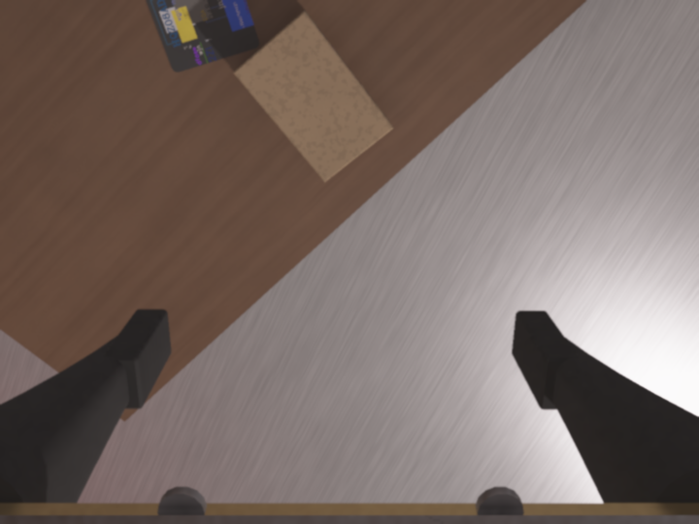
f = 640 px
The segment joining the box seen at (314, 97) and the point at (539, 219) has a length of 0.172m.
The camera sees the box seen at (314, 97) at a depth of 0.361m.
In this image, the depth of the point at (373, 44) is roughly 0.379m.
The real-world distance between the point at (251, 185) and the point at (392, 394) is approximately 0.185m.
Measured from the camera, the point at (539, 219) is 0.426m away.
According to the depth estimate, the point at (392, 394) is 0.473m from the camera.
